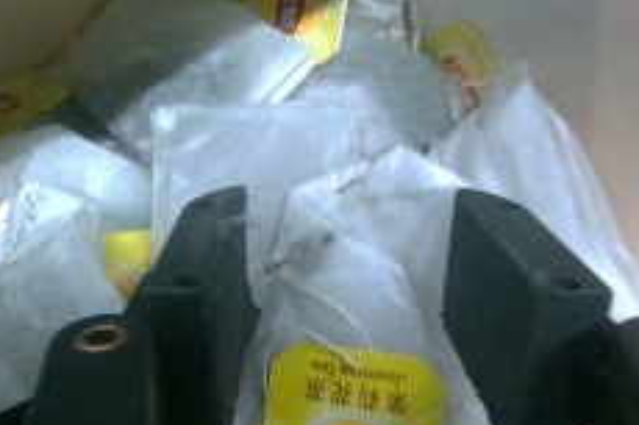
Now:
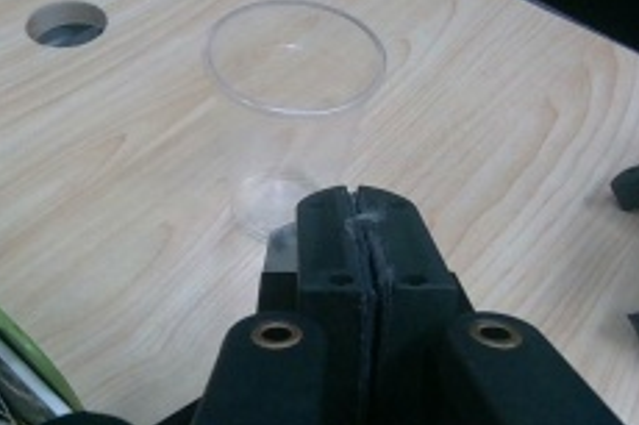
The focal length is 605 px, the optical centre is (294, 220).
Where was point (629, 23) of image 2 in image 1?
out of view
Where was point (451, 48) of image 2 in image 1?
out of view
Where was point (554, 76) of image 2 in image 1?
out of view
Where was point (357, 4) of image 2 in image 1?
out of view
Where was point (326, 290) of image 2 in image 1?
on the gripper
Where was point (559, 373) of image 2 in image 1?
on the gripper
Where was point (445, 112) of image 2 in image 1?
out of view
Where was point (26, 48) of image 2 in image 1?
out of view
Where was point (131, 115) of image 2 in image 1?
out of view
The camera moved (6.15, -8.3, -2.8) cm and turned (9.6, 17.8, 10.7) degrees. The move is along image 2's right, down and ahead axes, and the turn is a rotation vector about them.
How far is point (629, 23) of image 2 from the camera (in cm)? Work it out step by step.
In image 1: out of view, so can't triangulate
Estimated depth ≈ 133.6 cm
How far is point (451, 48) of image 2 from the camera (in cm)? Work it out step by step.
In image 1: out of view, so can't triangulate
Estimated depth ≈ 40.0 cm
